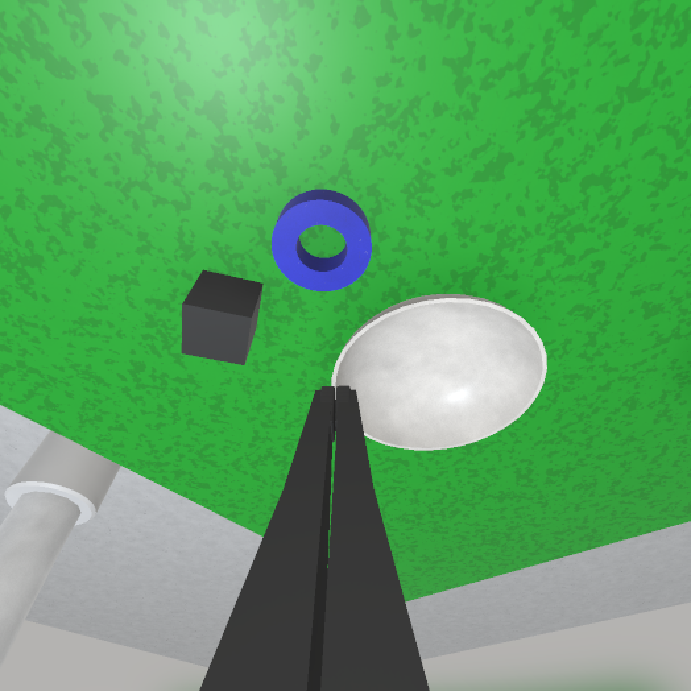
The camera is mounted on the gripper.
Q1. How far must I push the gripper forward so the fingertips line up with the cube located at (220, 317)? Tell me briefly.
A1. Approx. 9 centimetres.

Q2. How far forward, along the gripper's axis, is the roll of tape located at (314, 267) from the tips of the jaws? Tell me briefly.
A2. About 12 centimetres.

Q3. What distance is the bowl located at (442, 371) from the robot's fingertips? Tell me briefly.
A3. About 19 centimetres from the bowl located at (442, 371).

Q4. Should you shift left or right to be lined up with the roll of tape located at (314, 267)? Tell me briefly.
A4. Left!

